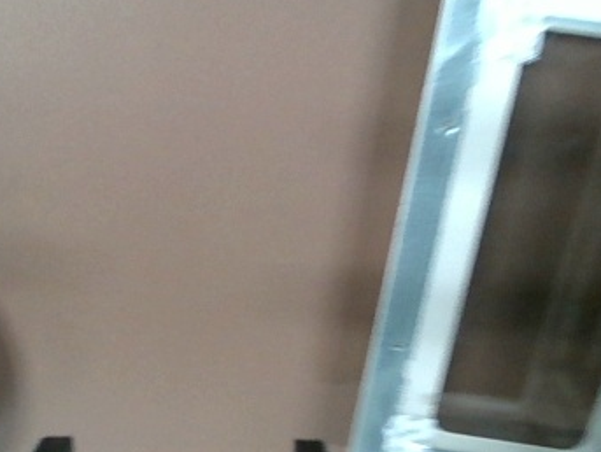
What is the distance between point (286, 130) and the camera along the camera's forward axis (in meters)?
0.366

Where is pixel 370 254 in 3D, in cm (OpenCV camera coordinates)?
(3.9, 1.6, 39.0)

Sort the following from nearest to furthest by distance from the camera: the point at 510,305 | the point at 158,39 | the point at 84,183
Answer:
the point at 158,39, the point at 84,183, the point at 510,305

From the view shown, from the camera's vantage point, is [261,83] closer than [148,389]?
Yes

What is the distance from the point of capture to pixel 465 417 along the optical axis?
1.403 feet

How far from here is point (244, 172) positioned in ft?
1.219

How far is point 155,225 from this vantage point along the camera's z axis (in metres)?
0.379

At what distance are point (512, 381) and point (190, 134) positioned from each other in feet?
0.797

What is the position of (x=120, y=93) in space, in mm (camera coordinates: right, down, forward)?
(-97, -71, 355)

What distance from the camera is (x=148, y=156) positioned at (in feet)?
1.201

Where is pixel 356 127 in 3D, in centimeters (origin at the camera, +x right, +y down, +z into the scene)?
(2.9, -5.3, 36.7)

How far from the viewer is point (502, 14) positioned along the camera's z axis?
0.338 meters

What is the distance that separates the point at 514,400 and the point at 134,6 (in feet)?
1.047

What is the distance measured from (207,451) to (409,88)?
255 millimetres

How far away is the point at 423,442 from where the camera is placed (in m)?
0.408

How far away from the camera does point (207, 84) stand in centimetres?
35.5

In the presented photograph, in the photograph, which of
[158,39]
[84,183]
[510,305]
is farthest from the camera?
[510,305]

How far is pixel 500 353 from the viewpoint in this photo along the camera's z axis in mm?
413

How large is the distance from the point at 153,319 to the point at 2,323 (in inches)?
3.66

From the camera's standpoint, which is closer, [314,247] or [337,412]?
[314,247]

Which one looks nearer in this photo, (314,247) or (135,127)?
(135,127)

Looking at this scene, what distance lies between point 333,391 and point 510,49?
21.9 centimetres

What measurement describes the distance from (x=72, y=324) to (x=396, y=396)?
197mm
